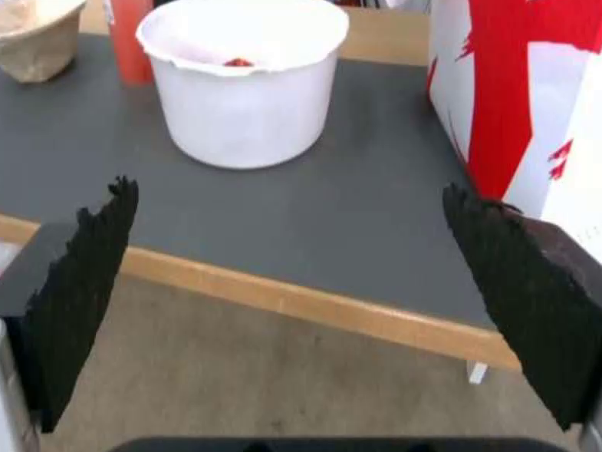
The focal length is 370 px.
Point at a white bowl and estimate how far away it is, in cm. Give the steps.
Location: (239, 118)
Edges: (156, 79), (332, 79)
Apparent size = 332 − 156 = 176 px
True size ≈ 17.8 cm
Distance = focal length × true size / apparent size = 370 × 17.8 / 176 = 37.4 cm
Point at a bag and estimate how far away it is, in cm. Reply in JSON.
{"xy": [528, 77], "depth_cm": 25.6}
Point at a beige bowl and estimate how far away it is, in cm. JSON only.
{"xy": [24, 31], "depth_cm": 47.7}
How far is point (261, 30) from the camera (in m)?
0.516
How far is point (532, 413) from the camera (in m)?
1.008
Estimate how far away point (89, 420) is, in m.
1.006
